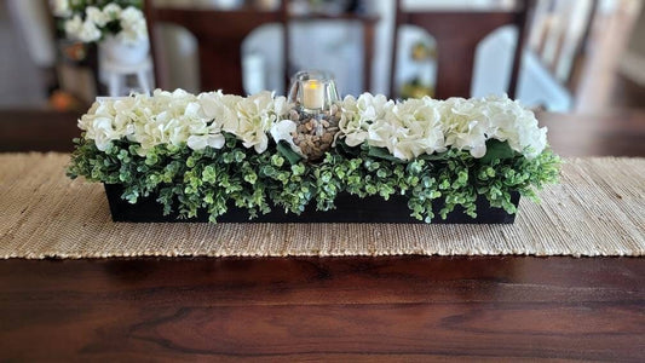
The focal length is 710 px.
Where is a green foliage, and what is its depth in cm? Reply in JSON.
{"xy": [311, 182], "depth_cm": 101.6}
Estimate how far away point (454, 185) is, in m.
1.009
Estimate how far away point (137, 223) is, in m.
1.083
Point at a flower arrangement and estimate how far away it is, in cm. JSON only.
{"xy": [282, 177], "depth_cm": 100.1}
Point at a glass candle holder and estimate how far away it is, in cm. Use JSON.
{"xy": [314, 111], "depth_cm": 104.3}
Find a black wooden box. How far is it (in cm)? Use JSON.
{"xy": [276, 213], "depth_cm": 107.5}
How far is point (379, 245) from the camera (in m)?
1.038
